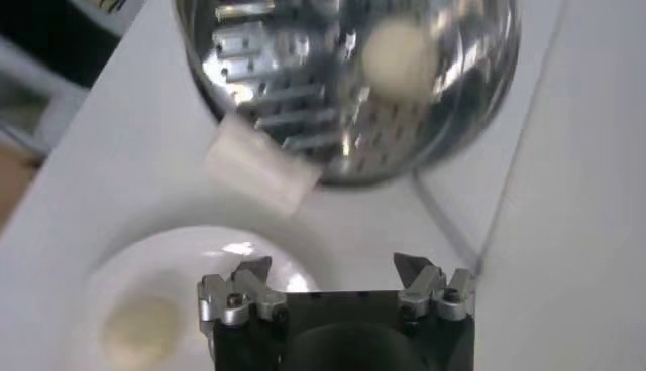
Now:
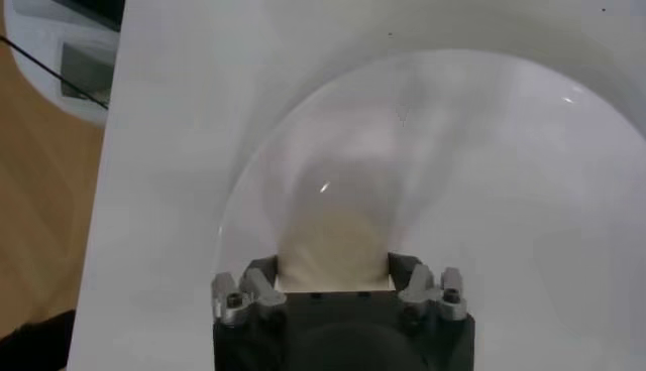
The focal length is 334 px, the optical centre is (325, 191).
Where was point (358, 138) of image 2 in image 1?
[178, 261]
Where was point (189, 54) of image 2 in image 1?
[91, 183]
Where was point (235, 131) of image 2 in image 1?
[106, 236]
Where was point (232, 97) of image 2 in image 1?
[111, 215]
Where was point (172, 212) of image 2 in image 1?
[43, 277]
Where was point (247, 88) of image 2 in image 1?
[123, 212]
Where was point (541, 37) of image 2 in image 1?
[297, 228]
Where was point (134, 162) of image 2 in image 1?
[27, 239]
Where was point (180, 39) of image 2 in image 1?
[88, 172]
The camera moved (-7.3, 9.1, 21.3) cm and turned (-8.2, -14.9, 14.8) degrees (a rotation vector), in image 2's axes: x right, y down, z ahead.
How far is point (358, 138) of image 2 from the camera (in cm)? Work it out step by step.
Match in image 1: (178, 261)
Lens distortion: small
Without the rotation = (178, 261) rotated by (8.2, 14.9, -14.8) degrees = (289, 231)
Disparity in y = 231 - 138 = 93 px
Pixels from centre = 231 - 191 = 40 px
Depth = (focal length * move down - pixels from centre * move ahead) / disparity = (334 * 9.1 - 40 * 21.3) / 93 = (3039.4 - 852) / 93 = 2187.4 / 93 = 23.5 cm
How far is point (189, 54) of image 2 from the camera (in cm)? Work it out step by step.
Match in image 1: (91, 183)
Lens distortion: small
Without the rotation = (91, 183) rotated by (8.2, 14.9, -14.8) degrees = (201, 182)
Disparity in y = 182 - 54 = 128 px
Pixels from centre = 182 - 191 = -9 px
Depth = (focal length * move down - pixels from centre * move ahead) / disparity = (334 * 9.1 - (-9) * 21.3) / 128 = (3039.4 - (-191.7)) / 128 = 3231.1 / 128 = 25.2 cm
